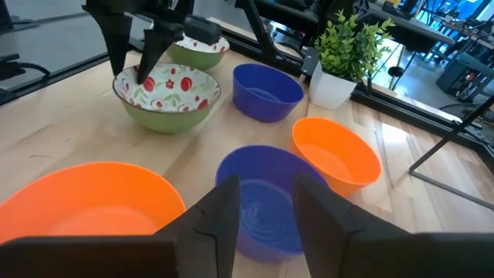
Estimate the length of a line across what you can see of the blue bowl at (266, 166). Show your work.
Real size ≈ 11.4 cm
Opposite edges: (244, 254), (282, 149)
Size in the image = √((282 - 244)² + (254 - 149)²) = 112 px
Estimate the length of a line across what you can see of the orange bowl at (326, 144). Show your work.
Real size ≈ 11.5 cm
Opposite edges: (301, 120), (367, 184)
Size in the image = √((367 - 301)² + (184 - 120)²) = 92 px
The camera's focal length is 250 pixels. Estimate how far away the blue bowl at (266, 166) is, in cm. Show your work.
Distance = focal length · real size / size in the image = 250 · 11.4 / 112 = 25.4 cm
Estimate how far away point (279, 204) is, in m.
0.273
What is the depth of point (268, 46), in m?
0.557
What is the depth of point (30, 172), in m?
0.222
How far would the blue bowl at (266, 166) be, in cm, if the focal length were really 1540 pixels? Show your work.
Distance = focal length · real size / size in the image = 1540 · 11.4 / 112 = 156.8 cm
